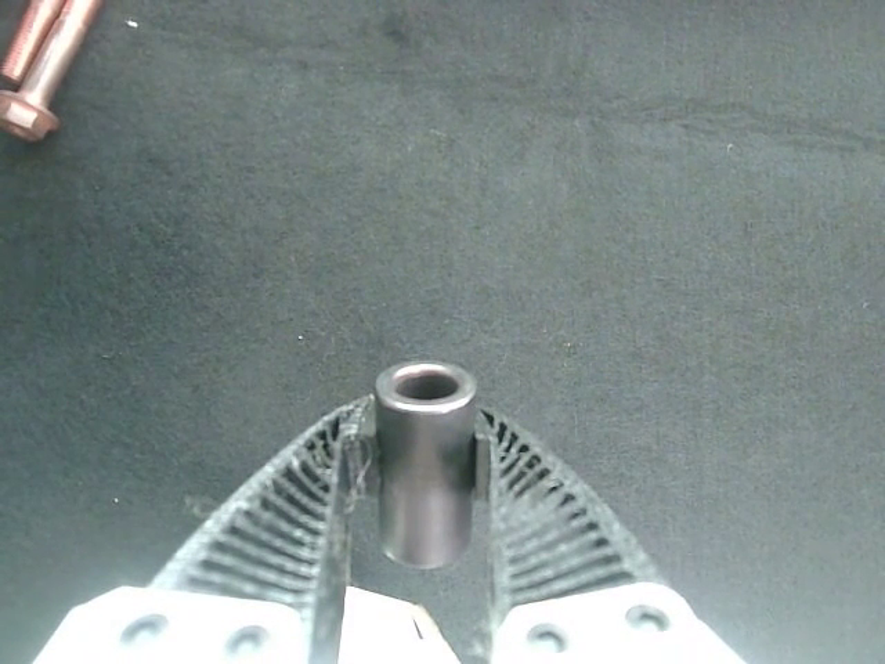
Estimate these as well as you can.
Give me the depth of the bolts. Roughly 23.3 cm from the viewpoint.
How wide should I open the fingers to get around the sleeve? Maybe 2.0 cm.
Could you tell me how long the sleeve is in the real world? About 4.3 cm.
I want to know how far the sleeve is from the camera. The sleeve sits about 12.2 cm away.
